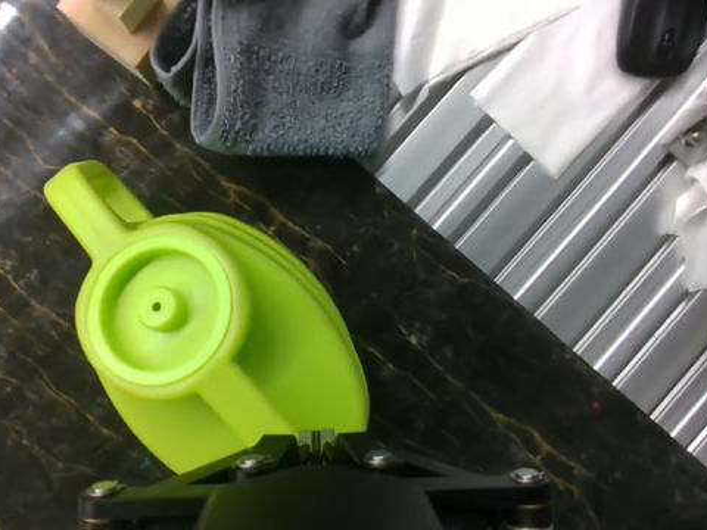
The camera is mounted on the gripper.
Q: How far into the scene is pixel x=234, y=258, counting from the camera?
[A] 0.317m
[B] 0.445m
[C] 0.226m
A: [A] 0.317m
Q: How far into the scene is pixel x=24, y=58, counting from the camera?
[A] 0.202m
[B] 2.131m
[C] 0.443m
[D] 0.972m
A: [C] 0.443m
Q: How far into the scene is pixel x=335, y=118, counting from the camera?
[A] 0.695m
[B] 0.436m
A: [B] 0.436m
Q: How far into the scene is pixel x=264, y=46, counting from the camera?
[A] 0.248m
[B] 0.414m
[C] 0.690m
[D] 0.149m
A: [B] 0.414m
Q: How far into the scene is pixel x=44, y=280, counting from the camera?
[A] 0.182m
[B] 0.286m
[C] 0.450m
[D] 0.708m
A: [C] 0.450m
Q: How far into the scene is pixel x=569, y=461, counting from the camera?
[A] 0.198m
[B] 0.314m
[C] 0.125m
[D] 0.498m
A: [D] 0.498m
